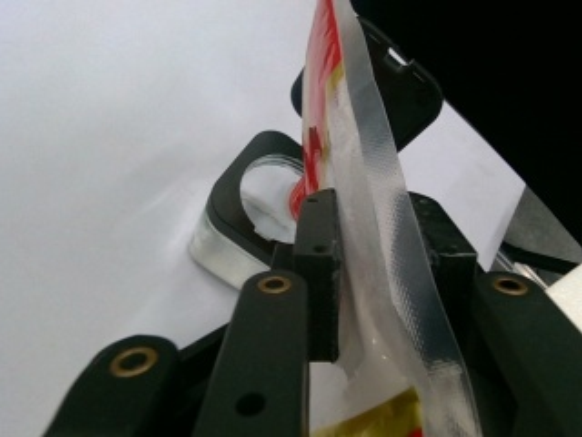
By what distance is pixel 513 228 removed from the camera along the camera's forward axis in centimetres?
142.1

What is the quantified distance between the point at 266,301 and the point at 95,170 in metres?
0.25

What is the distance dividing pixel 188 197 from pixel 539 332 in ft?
0.87

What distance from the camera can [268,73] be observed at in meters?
0.37

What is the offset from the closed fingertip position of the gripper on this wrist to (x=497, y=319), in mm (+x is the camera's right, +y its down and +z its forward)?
(14, 15, -48)

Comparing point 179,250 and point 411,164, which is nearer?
point 179,250

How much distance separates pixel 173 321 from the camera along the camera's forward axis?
0.26 metres

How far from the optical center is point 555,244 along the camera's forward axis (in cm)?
145.8

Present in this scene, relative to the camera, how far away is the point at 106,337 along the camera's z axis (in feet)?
0.80

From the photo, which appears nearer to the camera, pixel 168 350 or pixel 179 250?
pixel 168 350

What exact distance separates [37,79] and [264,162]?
0.576 feet

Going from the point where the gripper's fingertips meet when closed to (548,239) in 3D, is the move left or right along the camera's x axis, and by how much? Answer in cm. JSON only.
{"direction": "right", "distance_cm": 99.2}

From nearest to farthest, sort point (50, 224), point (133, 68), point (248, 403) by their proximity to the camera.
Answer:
point (248, 403) → point (50, 224) → point (133, 68)

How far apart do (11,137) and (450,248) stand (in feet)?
0.94

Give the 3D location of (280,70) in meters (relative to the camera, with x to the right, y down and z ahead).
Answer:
(-0.009, -0.141, 0.377)

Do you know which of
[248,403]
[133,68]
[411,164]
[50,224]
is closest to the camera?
[248,403]

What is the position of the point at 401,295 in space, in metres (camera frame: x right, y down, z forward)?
(0.021, 0.015, 0.075)

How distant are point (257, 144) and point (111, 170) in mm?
114

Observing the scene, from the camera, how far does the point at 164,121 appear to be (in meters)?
0.31

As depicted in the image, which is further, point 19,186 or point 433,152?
point 433,152

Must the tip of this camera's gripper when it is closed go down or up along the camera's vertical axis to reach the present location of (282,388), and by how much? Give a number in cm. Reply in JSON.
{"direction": "down", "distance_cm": 2.1}

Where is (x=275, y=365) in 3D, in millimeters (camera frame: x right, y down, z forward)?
(-2, 21, 57)

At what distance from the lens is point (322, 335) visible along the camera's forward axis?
0.274 ft

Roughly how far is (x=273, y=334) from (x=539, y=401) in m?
0.04

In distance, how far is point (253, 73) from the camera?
1.188 feet

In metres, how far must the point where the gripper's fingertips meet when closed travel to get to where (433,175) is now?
0.32

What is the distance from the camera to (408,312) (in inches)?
2.87
